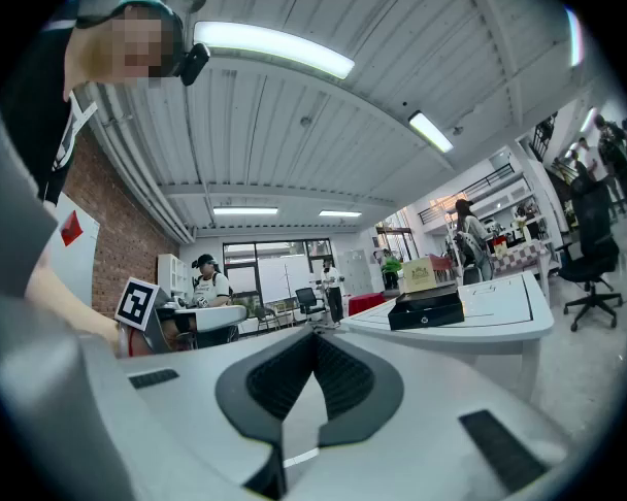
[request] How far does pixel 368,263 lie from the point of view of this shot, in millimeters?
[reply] Roughly 4975 millimeters from the viewpoint.
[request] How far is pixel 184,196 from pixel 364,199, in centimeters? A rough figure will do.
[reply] About 398 centimeters apart.
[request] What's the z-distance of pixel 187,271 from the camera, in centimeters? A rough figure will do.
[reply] It's roughly 319 centimeters from the lens.
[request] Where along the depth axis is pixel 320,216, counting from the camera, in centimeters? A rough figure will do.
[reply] I'd say 460 centimeters.
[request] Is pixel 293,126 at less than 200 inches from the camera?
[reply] yes
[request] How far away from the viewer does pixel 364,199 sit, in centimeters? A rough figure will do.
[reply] I'd say 384 centimeters.
